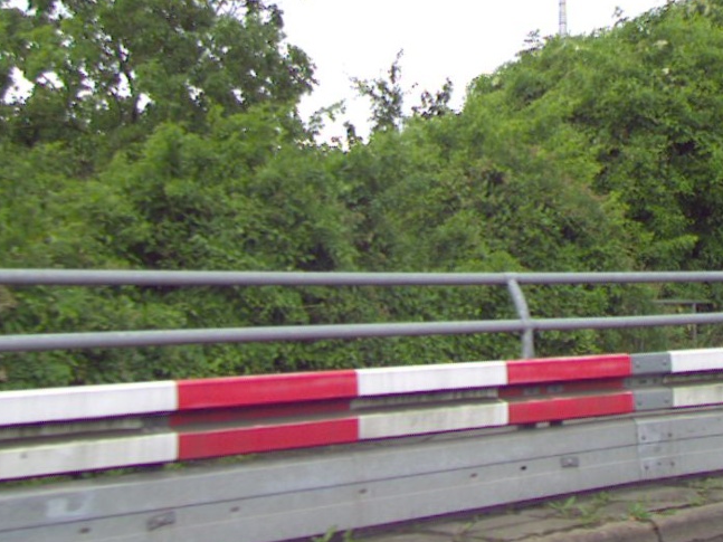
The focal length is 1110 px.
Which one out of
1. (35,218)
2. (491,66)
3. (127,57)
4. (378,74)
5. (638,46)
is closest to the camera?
(35,218)

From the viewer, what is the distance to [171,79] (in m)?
18.9

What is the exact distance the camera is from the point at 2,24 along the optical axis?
68.1ft

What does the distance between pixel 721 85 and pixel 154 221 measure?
996cm

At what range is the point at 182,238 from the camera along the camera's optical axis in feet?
28.4

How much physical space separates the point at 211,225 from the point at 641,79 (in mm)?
8592

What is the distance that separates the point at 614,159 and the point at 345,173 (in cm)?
656

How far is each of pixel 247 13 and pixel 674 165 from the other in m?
7.96

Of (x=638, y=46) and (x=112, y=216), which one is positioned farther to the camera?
(x=638, y=46)

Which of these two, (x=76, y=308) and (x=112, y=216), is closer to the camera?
(x=76, y=308)

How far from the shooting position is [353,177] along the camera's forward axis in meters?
9.58

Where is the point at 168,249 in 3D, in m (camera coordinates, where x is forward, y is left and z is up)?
(8.66, 1.50, 0.17)

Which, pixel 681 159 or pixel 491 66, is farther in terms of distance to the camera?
pixel 491 66

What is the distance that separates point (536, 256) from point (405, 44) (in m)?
6.78

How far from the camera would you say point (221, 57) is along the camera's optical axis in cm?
2070

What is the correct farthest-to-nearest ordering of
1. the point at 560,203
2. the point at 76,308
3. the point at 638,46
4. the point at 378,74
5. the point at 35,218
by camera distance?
the point at 378,74, the point at 638,46, the point at 560,203, the point at 35,218, the point at 76,308

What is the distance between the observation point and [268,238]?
341 inches

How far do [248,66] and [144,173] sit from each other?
40.4 ft

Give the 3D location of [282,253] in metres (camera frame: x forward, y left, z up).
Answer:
(8.60, 0.61, 0.14)

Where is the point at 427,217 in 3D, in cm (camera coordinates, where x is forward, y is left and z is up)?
(1198, -72, 56)

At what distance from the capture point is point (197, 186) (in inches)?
357

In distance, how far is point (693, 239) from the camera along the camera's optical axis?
1530 cm

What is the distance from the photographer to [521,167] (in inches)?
452
